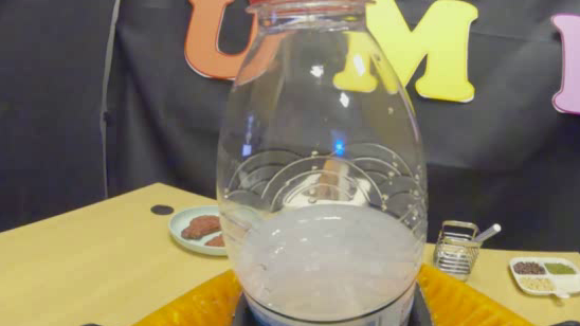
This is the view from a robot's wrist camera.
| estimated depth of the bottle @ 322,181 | 3 inches. |
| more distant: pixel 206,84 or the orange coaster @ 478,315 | Pixel 206,84. |
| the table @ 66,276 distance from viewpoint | 18 inches. |
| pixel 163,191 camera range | 35 inches. |
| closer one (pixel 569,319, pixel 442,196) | Pixel 569,319. |
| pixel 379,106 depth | 3 inches. |
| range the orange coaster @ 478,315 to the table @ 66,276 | 23 inches. |
